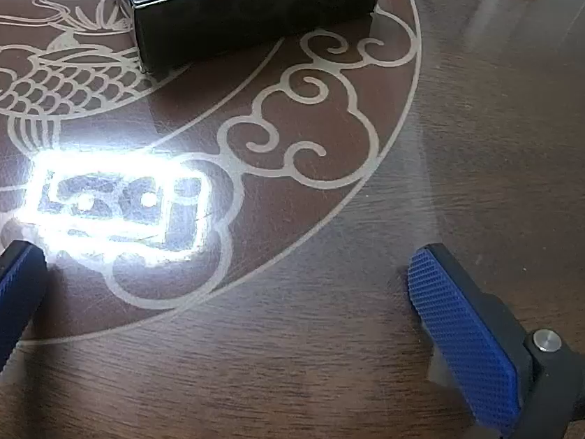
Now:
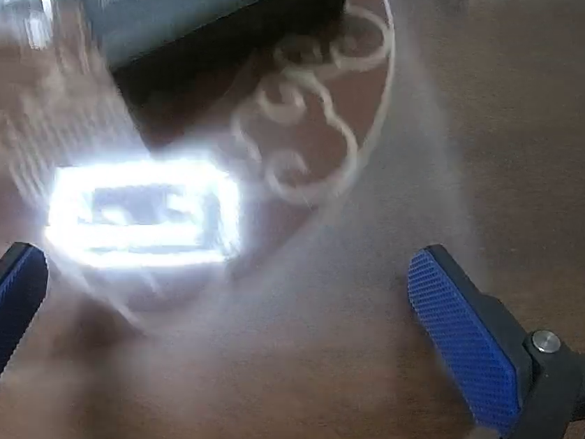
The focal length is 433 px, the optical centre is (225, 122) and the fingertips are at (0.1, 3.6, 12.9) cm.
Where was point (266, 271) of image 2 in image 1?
[274, 257]
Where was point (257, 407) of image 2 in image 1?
[249, 405]
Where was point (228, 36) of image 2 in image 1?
[256, 19]
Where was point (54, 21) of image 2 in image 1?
out of view
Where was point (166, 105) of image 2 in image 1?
[182, 77]
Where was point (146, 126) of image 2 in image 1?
[159, 95]
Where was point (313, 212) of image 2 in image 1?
[328, 200]
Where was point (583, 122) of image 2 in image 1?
out of view
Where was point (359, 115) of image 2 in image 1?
[382, 113]
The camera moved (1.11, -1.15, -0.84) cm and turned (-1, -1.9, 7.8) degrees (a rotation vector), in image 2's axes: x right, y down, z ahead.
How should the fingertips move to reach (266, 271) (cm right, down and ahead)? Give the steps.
Same point in image 1: (274, 257)
Lens distortion: small
Corrected for the turn = (274, 257) rotated by (1, 1.9, -7.8) degrees = (306, 241)
Shift in x = 306 - 266 = 40 px
Pixels from centre = 306 - 225 = 81 px
Depth = (focal length × move right - pixels from centre × move ahead) / shift = (433 × 1.11 - 81 × (-0.84)) / 40 = (480.63 - (-68.04)) / 40 = 548.67 / 40 = 13.7 cm
Right of the camera ≈ 1.4 cm
Down from the camera ≈ 4.9 cm
Offset = (right, down, depth) - fingertips = (1.4, 4.9, 13.7) - (0.1, 3.6, 12.9) = (1.3, 1.3, 0.8) cm
Between the fingers? maybe
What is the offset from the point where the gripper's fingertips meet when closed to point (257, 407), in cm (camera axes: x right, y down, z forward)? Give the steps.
Same point in image 1: (249, 405)
Lens distortion: too large to triangulate
Depth by eye ≈ 11.2 cm
Right of the camera ≈ 1.0 cm
Down from the camera ≈ 8.8 cm
Offset = (right, down, depth) - fingertips = (1.0, 8.8, 11.2) - (0.1, 3.6, 12.9) = (0.9, 5.2, -1.7) cm
Between the fingers? no
